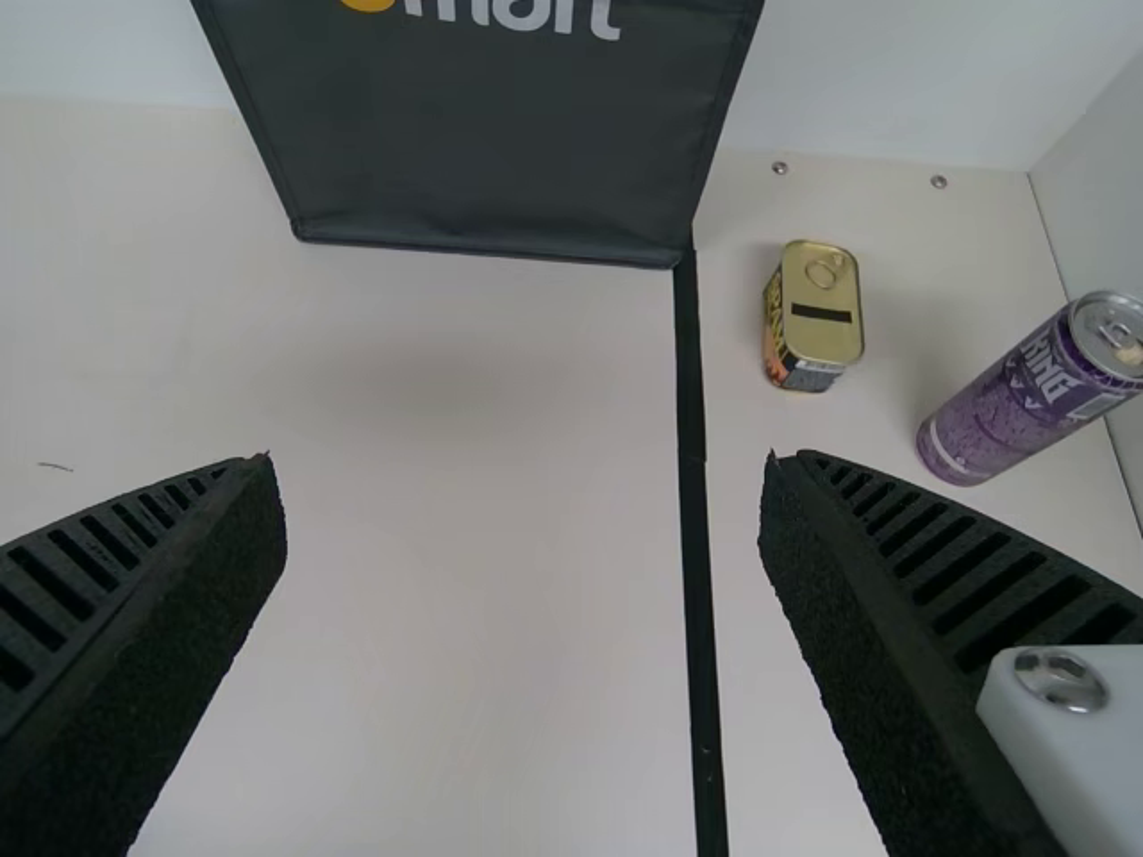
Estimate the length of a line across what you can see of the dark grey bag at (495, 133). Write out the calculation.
Physical size ≈ 29.3 cm
Opposite edges: (252, 133), (718, 133)
Apparent size = 718 - 252 = 466 px
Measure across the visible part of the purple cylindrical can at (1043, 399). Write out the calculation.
Physical size ≈ 5.6 cm
Opposite edges: (1012, 349), (1065, 434)
Apparent size = √((1065 - 1012)² + (434 - 349)²) = 100 px
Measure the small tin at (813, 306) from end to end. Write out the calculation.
Physical size ≈ 11.0 cm
Opposite edges: (813, 241), (813, 391)
Apparent size = 391 - 241 = 150 px
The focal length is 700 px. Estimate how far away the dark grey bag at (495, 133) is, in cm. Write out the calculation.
Depth = focal length × physical size / apparent size = 700 × 29.3 / 466 = 44.0 cm
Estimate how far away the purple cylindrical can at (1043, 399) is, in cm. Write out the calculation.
Depth = focal length × physical size / apparent size = 700 × 5.6 / 100 = 39.2 cm
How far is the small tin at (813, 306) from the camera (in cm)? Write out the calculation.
Depth = focal length × physical size / apparent size = 700 × 11.0 / 150 = 51.3 cm
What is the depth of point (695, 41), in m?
0.377
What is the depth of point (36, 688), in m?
0.066
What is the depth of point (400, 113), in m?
0.424
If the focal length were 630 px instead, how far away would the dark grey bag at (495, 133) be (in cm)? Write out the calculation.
Depth = focal length × physical size / apparent size = 630 × 29.3 / 466 = 39.6 cm
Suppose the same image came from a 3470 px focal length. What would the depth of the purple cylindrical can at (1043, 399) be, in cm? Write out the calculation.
Depth = focal length × physical size / apparent size = 3470 × 5.6 / 100 = 194.3 cm
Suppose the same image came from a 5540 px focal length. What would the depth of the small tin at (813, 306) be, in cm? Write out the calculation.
Depth = focal length × physical size / apparent size = 5540 × 11.0 / 150 = 406.3 cm
